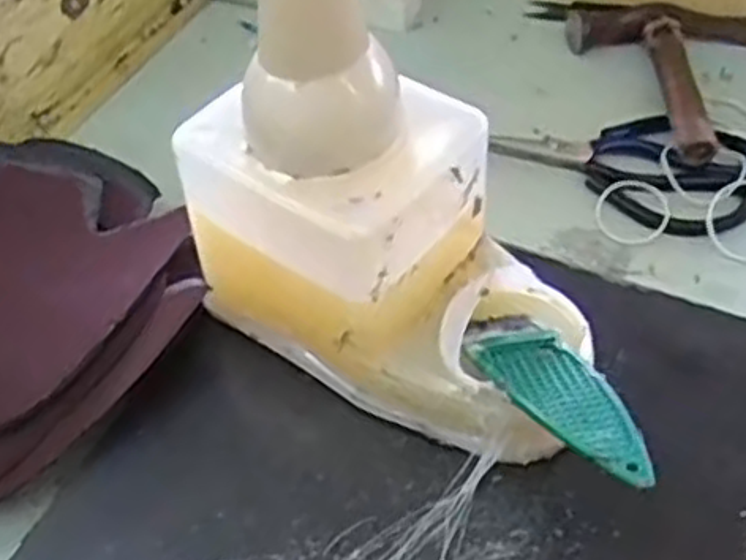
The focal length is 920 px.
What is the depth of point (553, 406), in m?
0.400
